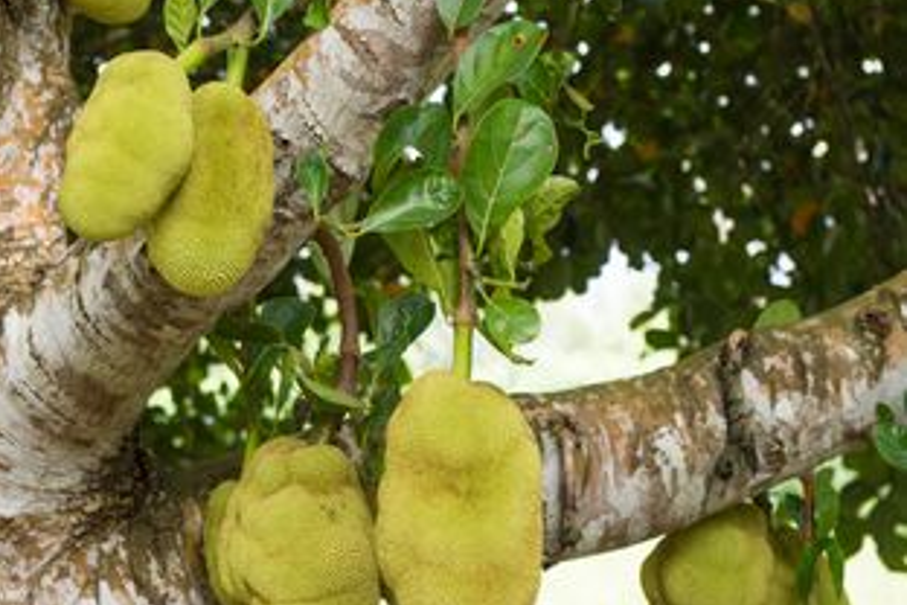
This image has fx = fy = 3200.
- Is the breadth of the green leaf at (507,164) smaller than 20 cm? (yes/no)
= Yes.
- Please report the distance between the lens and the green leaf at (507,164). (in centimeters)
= 314.5
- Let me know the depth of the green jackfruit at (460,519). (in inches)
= 116.1
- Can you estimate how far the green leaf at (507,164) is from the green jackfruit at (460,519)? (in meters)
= 0.390
